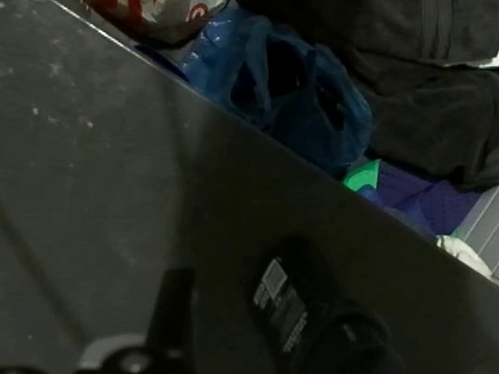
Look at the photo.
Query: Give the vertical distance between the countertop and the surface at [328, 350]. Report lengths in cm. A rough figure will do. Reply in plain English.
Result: Measured up from the countertop, the surface at [328, 350] is at 12 cm.
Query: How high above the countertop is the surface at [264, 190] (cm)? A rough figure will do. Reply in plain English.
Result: Relative to the countertop, the height of the surface at [264, 190] is 0 cm.
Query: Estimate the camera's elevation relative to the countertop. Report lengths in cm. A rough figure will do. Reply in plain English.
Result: The camera is 32 cm above the countertop.
